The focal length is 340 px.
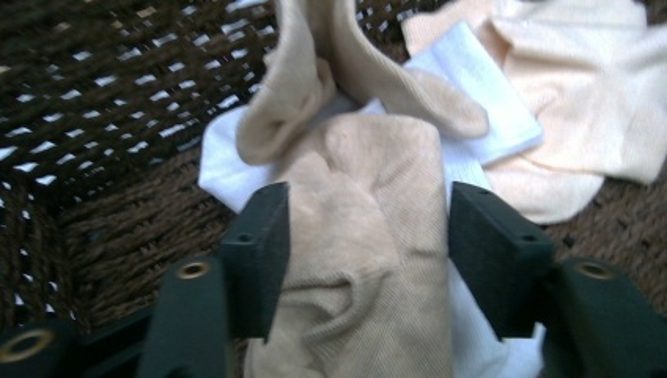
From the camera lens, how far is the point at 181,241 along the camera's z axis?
0.509 feet

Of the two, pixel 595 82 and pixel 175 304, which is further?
pixel 595 82

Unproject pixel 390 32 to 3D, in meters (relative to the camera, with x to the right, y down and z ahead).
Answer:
(0.033, -0.091, 0.198)

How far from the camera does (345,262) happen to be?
3.98 inches

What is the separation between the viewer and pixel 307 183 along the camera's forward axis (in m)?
0.13

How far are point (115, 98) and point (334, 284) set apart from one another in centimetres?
12.2

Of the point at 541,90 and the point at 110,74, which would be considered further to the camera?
the point at 541,90

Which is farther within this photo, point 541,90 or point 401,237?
point 541,90

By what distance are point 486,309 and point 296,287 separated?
54 mm

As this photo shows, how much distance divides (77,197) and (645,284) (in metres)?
0.26

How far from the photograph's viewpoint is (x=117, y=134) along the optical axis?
0.16 metres

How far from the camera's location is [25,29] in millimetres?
112

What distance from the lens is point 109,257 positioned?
0.15m

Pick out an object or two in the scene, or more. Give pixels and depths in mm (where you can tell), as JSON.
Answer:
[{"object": "beige sock", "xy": [370, 237], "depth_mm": 105}, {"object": "white cloth", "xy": [490, 103]}, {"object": "peach cloth", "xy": [584, 71], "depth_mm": 156}]

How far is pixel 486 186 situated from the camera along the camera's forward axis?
0.464 ft

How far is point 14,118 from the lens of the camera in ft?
0.42

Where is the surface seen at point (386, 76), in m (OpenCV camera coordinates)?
(0.018, -0.040, 0.121)
